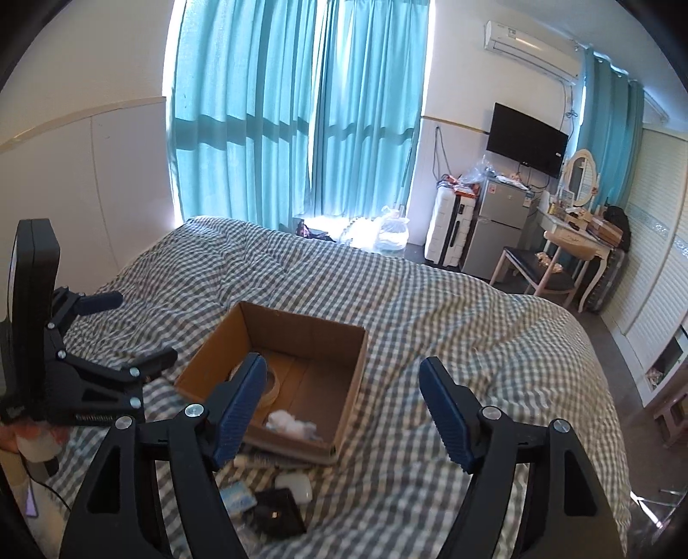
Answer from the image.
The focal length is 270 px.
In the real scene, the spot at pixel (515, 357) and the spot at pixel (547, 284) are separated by 112.9 centimetres, point to point.
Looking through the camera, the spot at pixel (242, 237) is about 78.9 centimetres away.
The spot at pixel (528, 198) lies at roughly 154.5 centimetres from the camera.
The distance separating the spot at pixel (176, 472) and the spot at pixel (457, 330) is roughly 53.4 centimetres.
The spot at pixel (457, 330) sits 50.2 centimetres from the camera.
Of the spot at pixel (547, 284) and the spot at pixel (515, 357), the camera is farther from the spot at pixel (547, 284).
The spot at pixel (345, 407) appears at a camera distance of 28.1 centimetres.
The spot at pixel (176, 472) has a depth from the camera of 4.5 centimetres.
